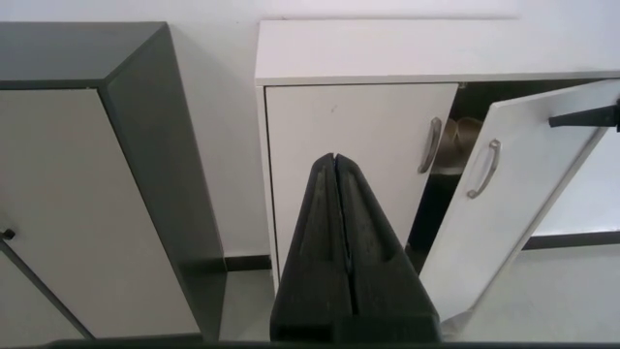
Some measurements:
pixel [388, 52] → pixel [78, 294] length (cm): 66
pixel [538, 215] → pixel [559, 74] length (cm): 26
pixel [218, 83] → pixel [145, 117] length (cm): 21
